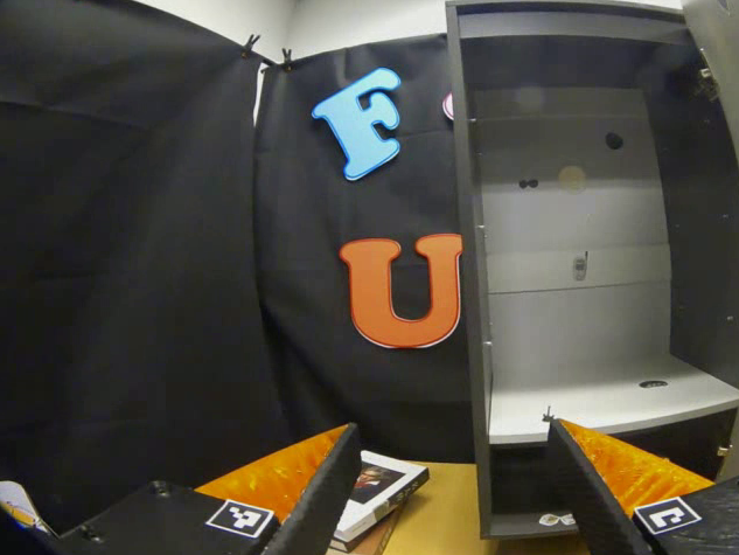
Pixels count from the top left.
Checking: how far is point <563, 174> from the grey cabinet seen at <594, 236>? (in meters) Return JSON.
=> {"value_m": 0.141}
I need to know: is point <572, 400> nearer the camera than point <556, 362> is? Return JSON.
=> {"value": true}
Need depth of point <253, 54> from the camera. (in meters) Return JSON.
=> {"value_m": 0.920}
Estimate the camera's range to the grey cabinet seen at <594, 236>. (in meters) Return JSON.
=> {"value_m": 0.561}
